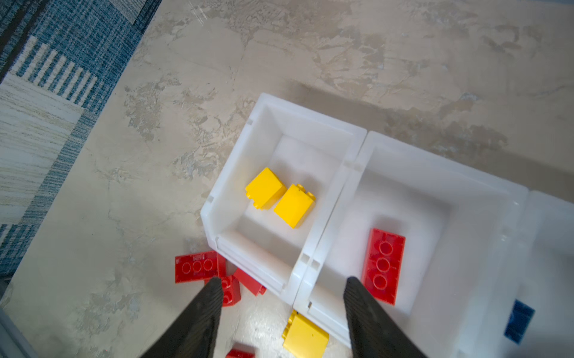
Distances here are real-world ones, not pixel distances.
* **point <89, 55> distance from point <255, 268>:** 53.5 cm
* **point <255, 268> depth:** 22.6 cm
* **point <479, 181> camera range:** 15.6 cm
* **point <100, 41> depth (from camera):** 42.6 cm
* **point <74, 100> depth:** 42.1 cm
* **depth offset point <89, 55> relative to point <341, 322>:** 22.6 cm
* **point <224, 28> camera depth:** 37.3 cm
